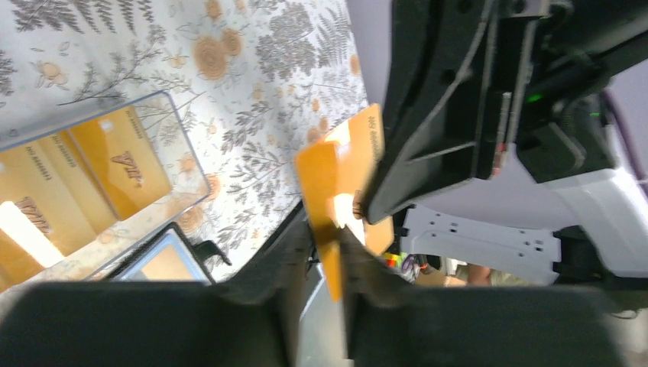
Against the glossy gold card near (111, 139), in depth from the camera, the gold credit card near (336, 164) is closer.
Left/right direction to push the glossy gold card near (111, 139) to the gold credit card near (336, 164): right.
